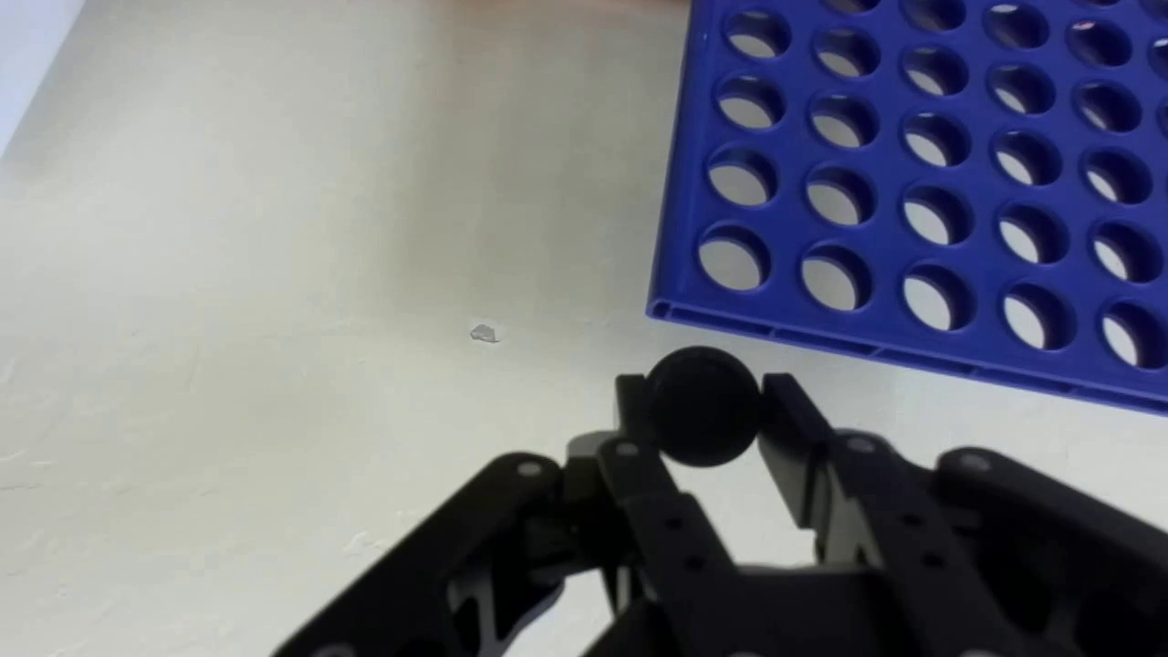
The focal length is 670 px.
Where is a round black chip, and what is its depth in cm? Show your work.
Pixel: (703, 408)
Edges: (699, 346), (708, 467)
Apparent size = sqrt((708 - 699)**2 + (467 - 346)**2) = 121 px
Actual size ~ 3.1 cm
Distance = focal length * actual size / apparent size = 670 * 3.1 / 121 = 17.2 cm
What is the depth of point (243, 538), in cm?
29.5
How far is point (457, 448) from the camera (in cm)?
31.9
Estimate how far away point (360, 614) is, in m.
0.086
